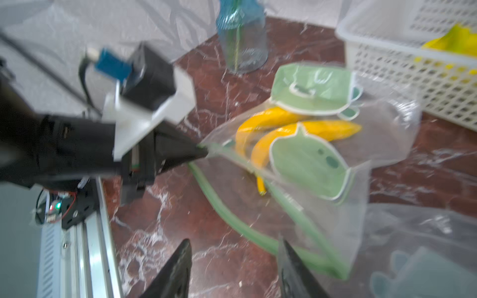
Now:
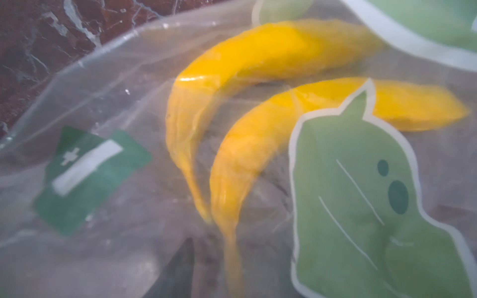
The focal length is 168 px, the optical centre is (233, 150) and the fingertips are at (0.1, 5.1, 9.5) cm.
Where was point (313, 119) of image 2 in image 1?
[281, 138]
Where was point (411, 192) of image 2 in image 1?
[337, 160]
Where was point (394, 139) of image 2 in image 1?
[321, 141]
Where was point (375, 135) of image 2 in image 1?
[312, 141]
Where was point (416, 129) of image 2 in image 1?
[338, 136]
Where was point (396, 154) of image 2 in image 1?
[324, 146]
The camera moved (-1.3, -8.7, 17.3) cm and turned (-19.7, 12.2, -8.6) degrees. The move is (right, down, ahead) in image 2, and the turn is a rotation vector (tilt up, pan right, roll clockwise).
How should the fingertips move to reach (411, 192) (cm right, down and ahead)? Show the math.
Same point in image 1: (337, 160)
Lens distortion: small
With the camera's turn undone = (337, 160) rotated by (19.7, -12.2, 8.6) degrees = (296, 115)
Disparity in x = 296 - 411 = -115 px
Pixels from centre = 296 - 233 = 63 px
Depth = (focal length · move right - pixels from centre · move ahead) / disparity = (168 · (-1.3) - 63 · 17.3) / (-115) = (-218.4 - 1089.9) / (-115) = -1308.3 / (-115) = 11.4 cm
Right of the camera ≈ 12.2 cm
Down from the camera ≈ 2.7 cm
Offset = (right, down, depth) - fingertips = (12.2, 2.7, 11.4) - (0.1, 5.1, 9.5) = (12.1, -2.4, 1.9) cm
Between the fingers? no
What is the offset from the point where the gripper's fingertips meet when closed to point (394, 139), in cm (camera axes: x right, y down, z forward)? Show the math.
Same point in image 1: (321, 141)
Lens distortion: small
With the camera's turn undone = (321, 141) rotated by (19.7, -12.2, 8.6) degrees = (288, 94)
Disparity in x = 288 - 394 = -106 px
Pixels from centre = 288 - 233 = 55 px
Depth = (focal length · move right - pixels from centre · move ahead) / disparity = (168 · (-1.3) - 55 · 17.3) / (-106) = (-218.4 - 951.5) / (-106) = -1169.9 / (-106) = 11.0 cm
Right of the camera = (x - centre x) · depth / focal length = (394 - 233) · 11.0 / 168 = 10.5 cm
Down from the camera = (y - centre y) · depth / focal length = (139 - 150) · 11.0 / 168 = -0.7 cm
Offset = (right, down, depth) - fingertips = (10.5, -0.7, 11.0) - (0.1, 5.1, 9.5) = (10.4, -5.8, 1.5) cm
Between the fingers? no
